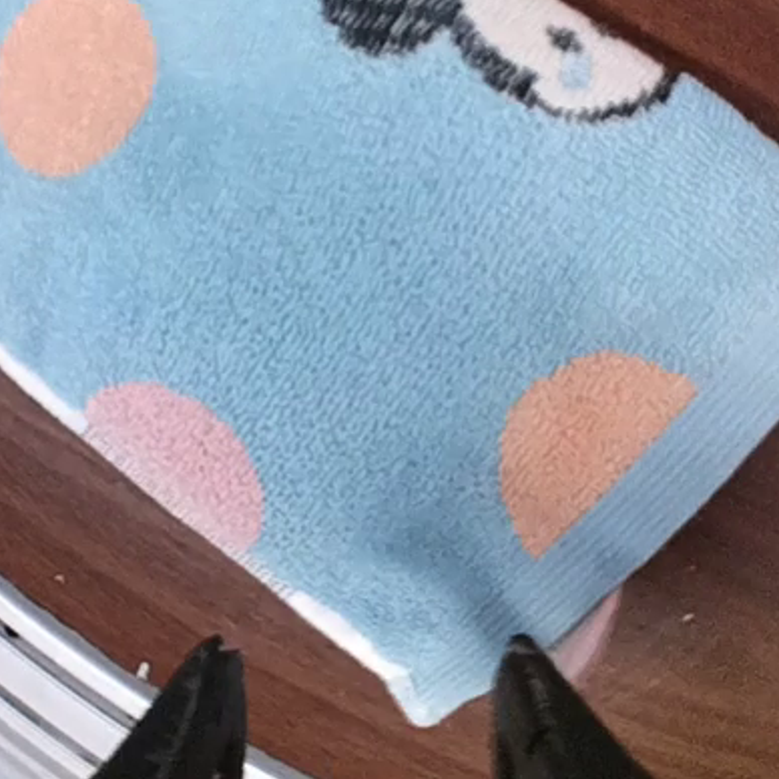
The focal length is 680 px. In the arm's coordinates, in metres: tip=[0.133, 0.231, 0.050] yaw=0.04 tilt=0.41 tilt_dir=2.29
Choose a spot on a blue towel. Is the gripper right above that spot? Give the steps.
Blue towel: pixel (422, 288)
Going straight down, the gripper lands at: (409, 576)
Gap right in the image ≈ 0.002 m
Gap up in the image ≈ 0.054 m
Image right, in the arm's axes = (cos(yaw), sin(yaw)) = (cos(0.04), sin(0.04)) = (0.999, 0.040)
Image up, in the arm's axes = (-sin(yaw), cos(yaw)) = (-0.040, 0.999)
Move = gap right × image right + gap up × image up = 0.002 × (0.999, 0.040) + 0.054 × (-0.040, 0.999) = (0.000, 0.054) m
Goal = tip + move = (0.133, 0.231) + (0.000, 0.054) = (0.133, 0.285) m
Distance to move = √(0.000² + 0.054²) = 0.054 m
Lined up (within 0.02 m)? 0.054 ≥ 0.02, so no
